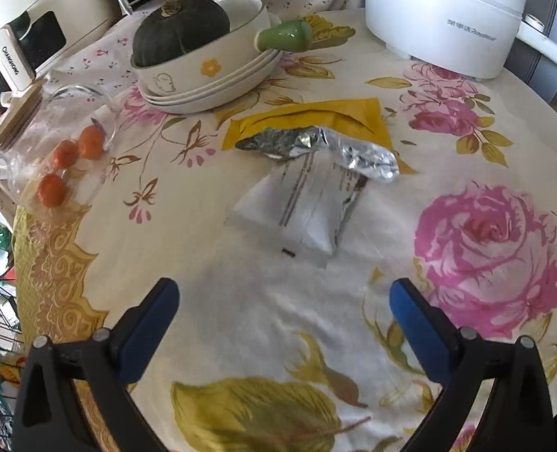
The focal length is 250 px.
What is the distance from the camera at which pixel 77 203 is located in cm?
20.7

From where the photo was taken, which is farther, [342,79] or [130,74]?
[130,74]

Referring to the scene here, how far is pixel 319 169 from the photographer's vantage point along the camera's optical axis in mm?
150

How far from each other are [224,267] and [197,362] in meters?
0.07

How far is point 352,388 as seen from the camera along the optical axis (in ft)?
0.39

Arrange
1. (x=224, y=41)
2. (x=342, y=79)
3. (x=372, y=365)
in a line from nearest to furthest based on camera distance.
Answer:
(x=372, y=365), (x=224, y=41), (x=342, y=79)

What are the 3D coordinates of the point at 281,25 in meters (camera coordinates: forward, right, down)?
(0.156, 0.001, -0.162)

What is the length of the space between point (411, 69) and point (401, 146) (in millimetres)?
134

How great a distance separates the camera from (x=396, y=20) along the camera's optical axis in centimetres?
18.5

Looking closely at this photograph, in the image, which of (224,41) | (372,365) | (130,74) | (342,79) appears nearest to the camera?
(372,365)

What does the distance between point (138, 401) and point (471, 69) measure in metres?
0.45

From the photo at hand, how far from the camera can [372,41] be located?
24.8cm

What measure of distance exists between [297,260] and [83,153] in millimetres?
258

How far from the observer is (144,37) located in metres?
0.15

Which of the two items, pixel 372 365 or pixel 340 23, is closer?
pixel 372 365

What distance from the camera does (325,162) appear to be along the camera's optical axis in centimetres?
15.1

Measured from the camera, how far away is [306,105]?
16.6 centimetres

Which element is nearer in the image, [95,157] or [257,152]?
[257,152]

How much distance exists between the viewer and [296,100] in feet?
0.69

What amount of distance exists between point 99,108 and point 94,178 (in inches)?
5.39

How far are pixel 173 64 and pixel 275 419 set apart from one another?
10.34 inches

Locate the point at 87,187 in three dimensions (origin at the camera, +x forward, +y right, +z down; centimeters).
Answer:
(21.4, -21.0, -3.8)

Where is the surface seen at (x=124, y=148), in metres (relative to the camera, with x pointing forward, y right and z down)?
(0.226, -0.169, -0.082)
